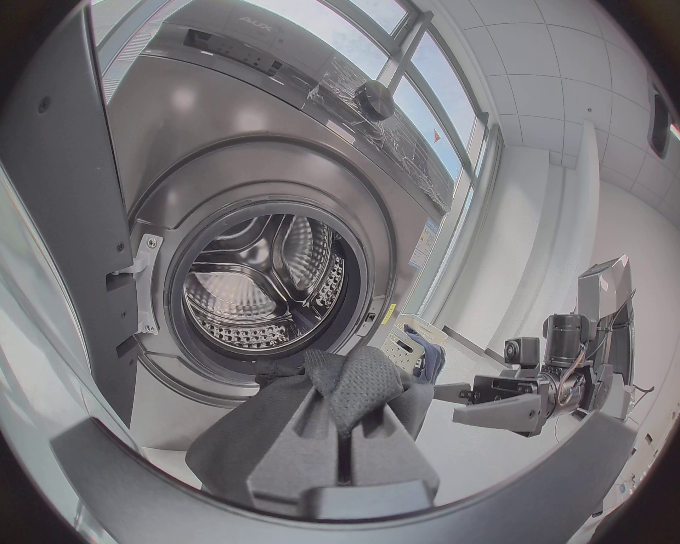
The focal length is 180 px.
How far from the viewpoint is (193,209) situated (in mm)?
158

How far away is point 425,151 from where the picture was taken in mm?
283

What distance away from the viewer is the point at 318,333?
0.40 metres

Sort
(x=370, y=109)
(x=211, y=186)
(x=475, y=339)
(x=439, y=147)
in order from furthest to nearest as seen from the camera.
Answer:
1. (x=475, y=339)
2. (x=439, y=147)
3. (x=370, y=109)
4. (x=211, y=186)

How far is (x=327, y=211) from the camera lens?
24.0cm

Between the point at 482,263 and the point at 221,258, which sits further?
the point at 482,263

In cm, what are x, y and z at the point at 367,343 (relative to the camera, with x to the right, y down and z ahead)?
(6.4, 16.6, 40.8)

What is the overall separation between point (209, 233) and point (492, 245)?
2.64 metres

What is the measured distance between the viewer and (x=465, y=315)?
2012 millimetres

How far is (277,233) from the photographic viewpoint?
0.49 m

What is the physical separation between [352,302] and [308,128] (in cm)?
29.7

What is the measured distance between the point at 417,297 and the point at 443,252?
601 mm

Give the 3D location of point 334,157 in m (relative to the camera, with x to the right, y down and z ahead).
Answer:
(-0.007, -0.147, 0.213)

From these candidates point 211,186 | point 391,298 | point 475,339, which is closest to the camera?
point 211,186

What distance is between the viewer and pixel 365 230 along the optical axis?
29.5 centimetres

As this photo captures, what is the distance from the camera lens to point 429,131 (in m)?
1.27

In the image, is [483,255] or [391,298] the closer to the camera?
[391,298]

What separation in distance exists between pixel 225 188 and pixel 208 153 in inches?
1.66

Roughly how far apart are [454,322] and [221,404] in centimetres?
254.8

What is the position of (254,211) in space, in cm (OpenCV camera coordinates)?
(-9.6, -6.8, 19.2)

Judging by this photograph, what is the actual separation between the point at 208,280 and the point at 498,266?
2636 millimetres

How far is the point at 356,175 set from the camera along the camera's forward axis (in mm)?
242

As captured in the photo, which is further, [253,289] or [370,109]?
[253,289]
